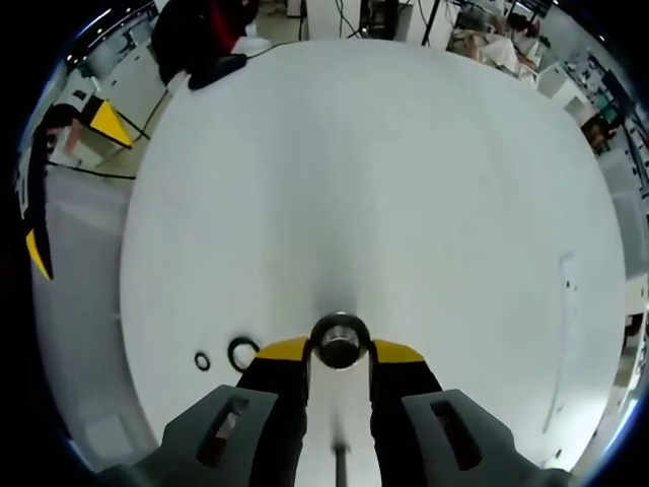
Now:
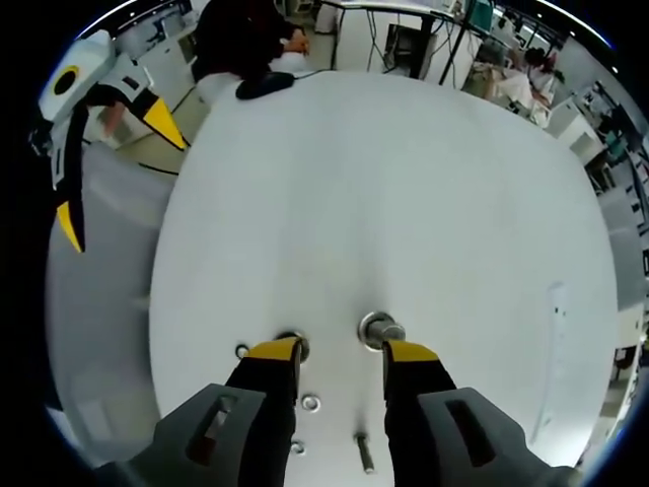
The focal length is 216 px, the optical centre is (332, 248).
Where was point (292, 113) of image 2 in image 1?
[248, 92]
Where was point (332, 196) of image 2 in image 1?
[288, 176]
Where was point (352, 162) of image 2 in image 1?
[312, 134]
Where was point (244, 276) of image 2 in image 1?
[198, 282]
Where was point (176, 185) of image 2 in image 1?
[134, 190]
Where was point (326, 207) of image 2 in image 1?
[281, 191]
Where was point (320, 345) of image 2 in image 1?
hidden
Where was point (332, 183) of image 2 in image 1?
[288, 161]
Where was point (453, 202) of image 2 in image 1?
[442, 169]
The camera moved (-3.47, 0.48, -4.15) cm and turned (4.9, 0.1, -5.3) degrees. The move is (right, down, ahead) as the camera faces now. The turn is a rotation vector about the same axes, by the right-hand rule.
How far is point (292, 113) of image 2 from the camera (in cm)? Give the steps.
In image 1: (248, 92)
Lens distortion: too large to triangulate
Estimated depth ~ 27.8 cm
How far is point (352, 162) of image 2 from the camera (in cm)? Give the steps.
In image 1: (312, 134)
Lens distortion: too large to triangulate
Estimated depth ~ 24.7 cm
